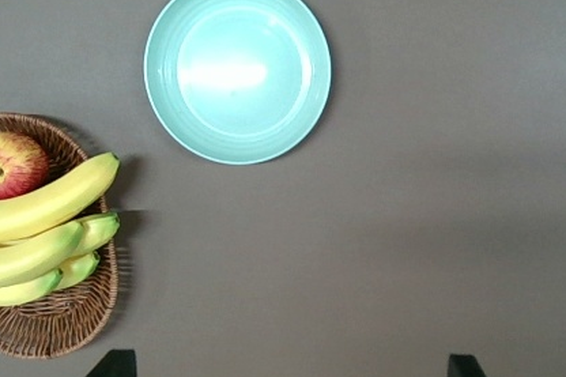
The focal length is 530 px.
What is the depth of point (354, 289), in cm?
61.5
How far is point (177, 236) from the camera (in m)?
0.61
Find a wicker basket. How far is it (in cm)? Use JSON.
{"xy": [52, 327], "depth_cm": 61.3}
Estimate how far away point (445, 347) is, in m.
0.62
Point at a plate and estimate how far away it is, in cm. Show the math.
Location: (236, 55)
Edge pixels: (144, 69), (329, 69)
Size in pixels = 329 - 144 = 185 px
Physical size: about 19.7 cm
Depth = focal length * physical size / size in pixels = 530 * 19.7 / 185 = 56.4 cm
